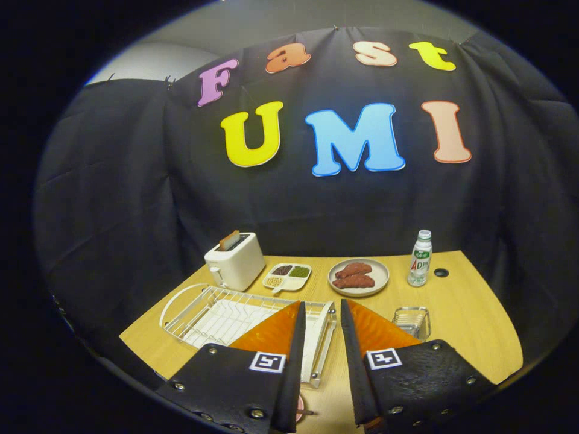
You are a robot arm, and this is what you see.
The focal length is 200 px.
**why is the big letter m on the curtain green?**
the big m is actually blue, not green.

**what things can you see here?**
there's a white toaster with bread in it, a divided dish, a plate of reddish-brown food, a bottle, a white wire rack, a small clear container, a wooden table and colourful letters on a black curtain.

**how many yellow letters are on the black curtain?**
two yellow letters

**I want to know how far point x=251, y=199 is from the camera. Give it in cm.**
86.7

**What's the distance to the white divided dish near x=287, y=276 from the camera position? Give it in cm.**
67.2

